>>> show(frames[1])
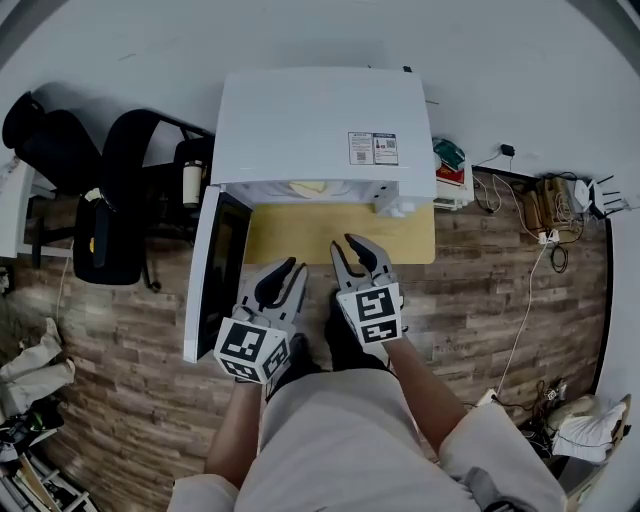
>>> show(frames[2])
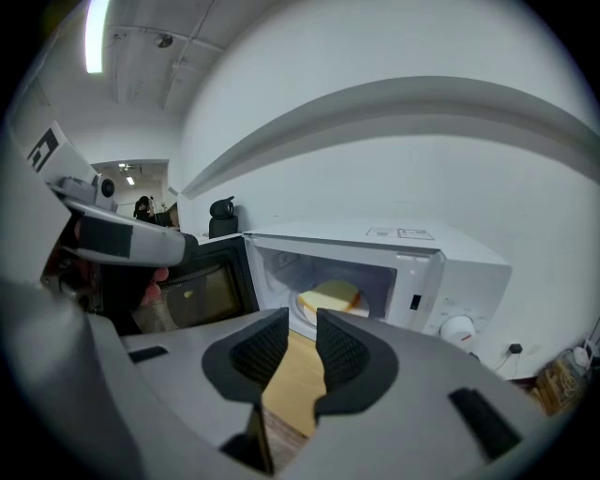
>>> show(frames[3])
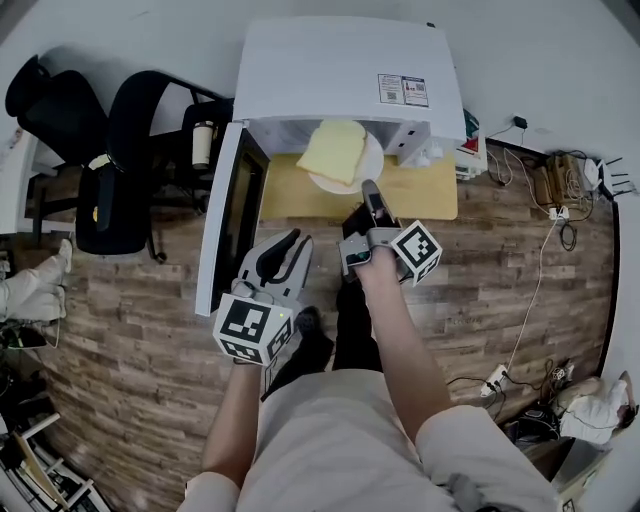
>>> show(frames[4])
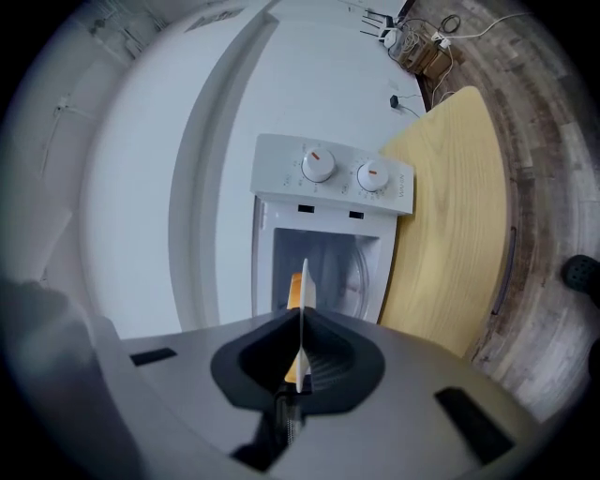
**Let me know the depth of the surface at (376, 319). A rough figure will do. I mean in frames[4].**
The camera is separated from the surface at (376, 319) by 10 inches.

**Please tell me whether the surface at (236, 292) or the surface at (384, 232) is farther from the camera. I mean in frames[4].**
Between the surface at (236, 292) and the surface at (384, 232), the greater distance from the camera belongs to the surface at (236, 292).

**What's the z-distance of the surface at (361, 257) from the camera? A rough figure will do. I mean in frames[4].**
The z-distance from the camera to the surface at (361, 257) is 11 inches.

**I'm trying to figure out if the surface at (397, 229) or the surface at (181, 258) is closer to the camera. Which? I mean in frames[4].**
Comparing how far the surface at (397, 229) and the surface at (181, 258) are from the camera, the nearer is the surface at (397, 229).

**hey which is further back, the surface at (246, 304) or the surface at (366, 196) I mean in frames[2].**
Comparing the surface at (246, 304) with the surface at (366, 196), the object at greater depth is the surface at (366, 196).

